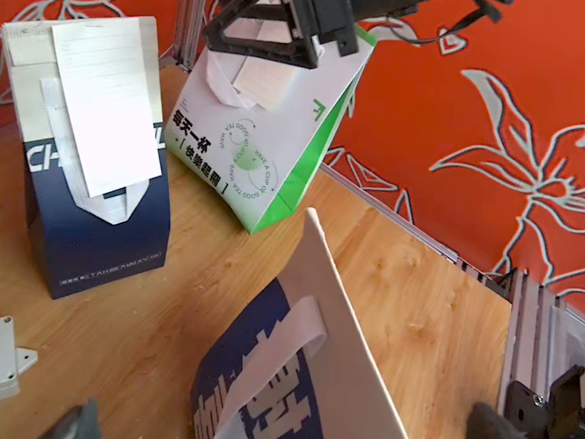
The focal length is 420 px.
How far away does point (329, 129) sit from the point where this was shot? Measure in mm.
527 mm.
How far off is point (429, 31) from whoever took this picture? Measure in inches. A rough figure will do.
24 in.
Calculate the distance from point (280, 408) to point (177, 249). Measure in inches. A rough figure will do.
11 in.
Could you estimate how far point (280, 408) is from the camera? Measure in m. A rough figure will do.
0.30 m.
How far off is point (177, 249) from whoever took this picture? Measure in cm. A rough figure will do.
54 cm.
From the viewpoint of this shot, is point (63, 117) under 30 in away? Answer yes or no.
Yes.
